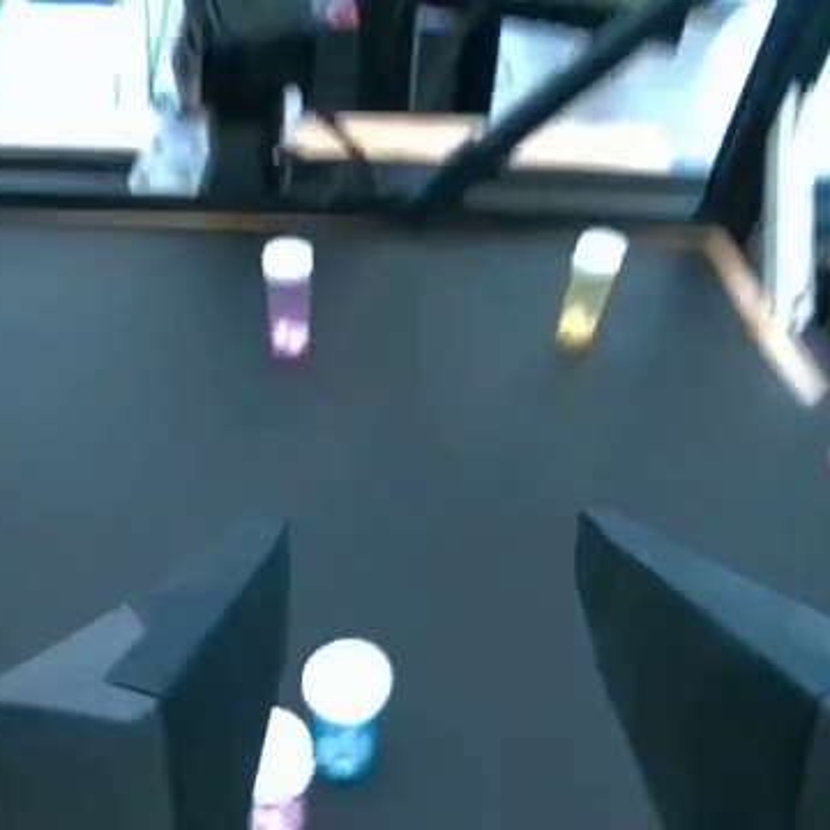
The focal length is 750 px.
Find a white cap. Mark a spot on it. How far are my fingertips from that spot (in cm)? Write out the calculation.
Where the fingertips would meet: pixel (428, 553), depth ≈ 11.0 cm
White cap: pixel (349, 669), depth ≈ 24.5 cm
Forward = object depth − fingertip depth = 24.5 − 11.0 = 13.5 cm
Right of the fingertips ≈ -1.3 cm
Down from the fingertips ≈ 6.2 cm
Distance = √(forward² + right² + down²) = √(13.5² + (-1.3)² + 6.2²) = 14.9 cm
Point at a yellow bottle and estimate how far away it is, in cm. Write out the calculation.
Pixel: (600, 250)
Edges: (567, 349), (607, 228)
Apparent size = √((607 − 567)² + (349 − 228)²) = 127 px
Physical size ≈ 7.6 cm
Distance = focal length × physical size / apparent size = 750 × 7.6 / 127 = 44.9 cm
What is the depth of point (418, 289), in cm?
50.6
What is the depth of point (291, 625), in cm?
32.5
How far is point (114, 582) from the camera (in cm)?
33.6
